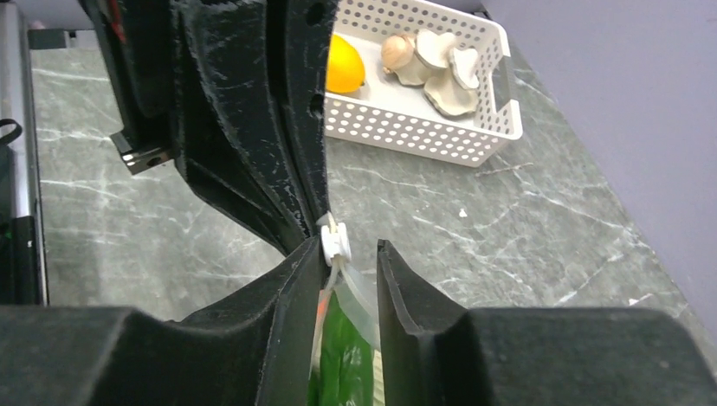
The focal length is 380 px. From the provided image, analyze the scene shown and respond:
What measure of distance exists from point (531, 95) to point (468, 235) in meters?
0.30

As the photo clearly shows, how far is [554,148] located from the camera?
1.871ft

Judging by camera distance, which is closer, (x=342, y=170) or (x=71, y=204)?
(x=71, y=204)

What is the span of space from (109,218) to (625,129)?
0.66m

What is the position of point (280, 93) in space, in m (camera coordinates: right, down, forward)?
(-0.027, -0.037, 0.127)

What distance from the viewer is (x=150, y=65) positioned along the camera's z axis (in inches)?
4.29

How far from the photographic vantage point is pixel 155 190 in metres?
0.39

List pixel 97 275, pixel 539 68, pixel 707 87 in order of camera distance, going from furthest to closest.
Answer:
pixel 539 68
pixel 707 87
pixel 97 275

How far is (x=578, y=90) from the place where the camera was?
1.917 feet

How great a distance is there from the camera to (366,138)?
466 mm

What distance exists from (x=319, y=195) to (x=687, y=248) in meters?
0.57

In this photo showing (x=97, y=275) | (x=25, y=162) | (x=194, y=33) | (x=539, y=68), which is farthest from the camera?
(x=539, y=68)

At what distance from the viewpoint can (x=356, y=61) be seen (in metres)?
0.46

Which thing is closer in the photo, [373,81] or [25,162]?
[25,162]

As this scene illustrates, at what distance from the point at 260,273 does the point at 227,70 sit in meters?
0.30

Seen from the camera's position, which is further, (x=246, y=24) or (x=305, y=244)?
(x=305, y=244)

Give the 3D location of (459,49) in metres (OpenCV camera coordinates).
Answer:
(0.152, -0.230, 0.559)

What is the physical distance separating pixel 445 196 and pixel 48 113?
1.494ft

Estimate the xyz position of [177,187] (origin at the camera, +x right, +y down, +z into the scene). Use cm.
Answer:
(-19.0, -1.6, 39.6)

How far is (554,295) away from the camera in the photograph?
0.46 metres

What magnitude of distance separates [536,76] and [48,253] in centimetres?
70.9

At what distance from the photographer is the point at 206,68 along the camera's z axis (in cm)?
10.2

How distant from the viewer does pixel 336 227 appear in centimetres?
15.5
